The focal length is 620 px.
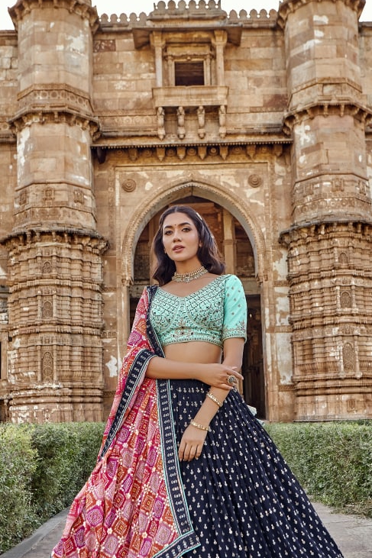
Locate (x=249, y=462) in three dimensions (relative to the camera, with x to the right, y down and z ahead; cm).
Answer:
(26, 74, 246)

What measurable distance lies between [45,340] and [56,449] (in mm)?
7496

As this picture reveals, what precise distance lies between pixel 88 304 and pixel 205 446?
12953mm

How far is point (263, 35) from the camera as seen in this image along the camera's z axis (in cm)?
1756

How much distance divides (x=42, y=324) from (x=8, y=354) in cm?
161

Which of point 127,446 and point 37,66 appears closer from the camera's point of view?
point 127,446

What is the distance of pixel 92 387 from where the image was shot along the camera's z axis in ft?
48.1

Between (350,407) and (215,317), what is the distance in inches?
479

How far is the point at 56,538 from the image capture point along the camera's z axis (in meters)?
5.64

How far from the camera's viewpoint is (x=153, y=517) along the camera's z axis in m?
2.28

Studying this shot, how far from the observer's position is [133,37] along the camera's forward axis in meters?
17.4

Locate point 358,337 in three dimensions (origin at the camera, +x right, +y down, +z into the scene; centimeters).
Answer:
(406, 139, 1449)

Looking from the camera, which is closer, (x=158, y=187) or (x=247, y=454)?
(x=247, y=454)

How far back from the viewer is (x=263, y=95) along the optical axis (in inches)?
677

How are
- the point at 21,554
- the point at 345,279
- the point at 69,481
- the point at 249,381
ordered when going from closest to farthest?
1. the point at 21,554
2. the point at 69,481
3. the point at 345,279
4. the point at 249,381

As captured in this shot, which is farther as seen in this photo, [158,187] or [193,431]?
[158,187]

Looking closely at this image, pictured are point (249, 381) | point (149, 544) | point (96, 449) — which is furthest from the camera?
point (249, 381)

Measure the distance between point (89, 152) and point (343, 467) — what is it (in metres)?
11.5

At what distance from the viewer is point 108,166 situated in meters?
16.8

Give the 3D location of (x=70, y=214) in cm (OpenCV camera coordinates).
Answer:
(-277, -151, 1517)

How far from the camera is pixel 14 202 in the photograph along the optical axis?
16344 millimetres

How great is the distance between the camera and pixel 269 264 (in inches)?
635

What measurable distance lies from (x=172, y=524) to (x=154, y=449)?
311 millimetres
